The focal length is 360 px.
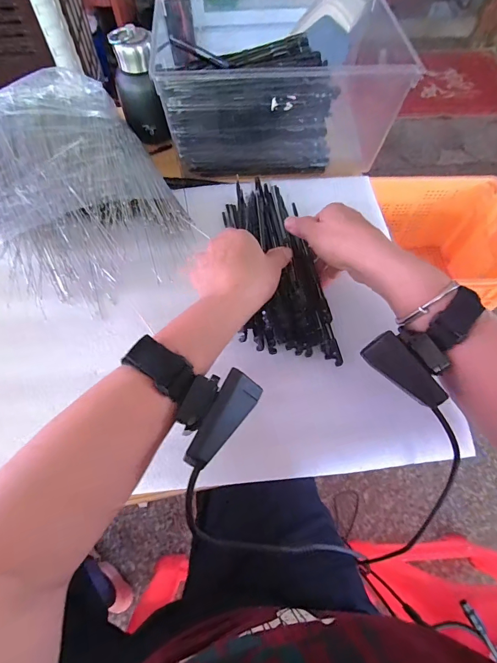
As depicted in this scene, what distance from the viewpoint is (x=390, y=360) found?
29.9 centimetres

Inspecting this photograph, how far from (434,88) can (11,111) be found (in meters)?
2.199

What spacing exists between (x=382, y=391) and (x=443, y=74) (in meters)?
2.474

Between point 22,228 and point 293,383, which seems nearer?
point 293,383

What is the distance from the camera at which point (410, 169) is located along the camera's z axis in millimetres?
1643

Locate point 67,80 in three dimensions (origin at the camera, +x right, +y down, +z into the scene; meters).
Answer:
(-0.237, -0.328, 0.471)

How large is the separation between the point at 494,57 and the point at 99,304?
2807 millimetres

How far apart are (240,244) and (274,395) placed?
14.4cm

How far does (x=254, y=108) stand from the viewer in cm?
43.8

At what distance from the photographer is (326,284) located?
0.395 metres

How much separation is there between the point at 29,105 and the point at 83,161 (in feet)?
0.383

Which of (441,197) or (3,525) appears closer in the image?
(3,525)

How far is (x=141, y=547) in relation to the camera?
0.932 meters

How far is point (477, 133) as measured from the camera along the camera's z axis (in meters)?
1.643

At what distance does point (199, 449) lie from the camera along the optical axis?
0.774ft

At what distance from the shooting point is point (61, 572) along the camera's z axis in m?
0.204

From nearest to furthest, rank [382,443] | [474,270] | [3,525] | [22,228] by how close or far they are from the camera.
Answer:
1. [3,525]
2. [382,443]
3. [22,228]
4. [474,270]

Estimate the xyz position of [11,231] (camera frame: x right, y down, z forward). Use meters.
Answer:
(-0.264, -0.112, 0.403)

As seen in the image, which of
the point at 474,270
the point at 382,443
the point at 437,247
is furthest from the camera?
the point at 437,247

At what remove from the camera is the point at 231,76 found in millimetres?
429

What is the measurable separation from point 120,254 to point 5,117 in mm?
242

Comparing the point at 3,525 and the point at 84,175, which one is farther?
the point at 84,175

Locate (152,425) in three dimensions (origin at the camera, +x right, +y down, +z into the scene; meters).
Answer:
(-0.062, 0.061, 0.235)
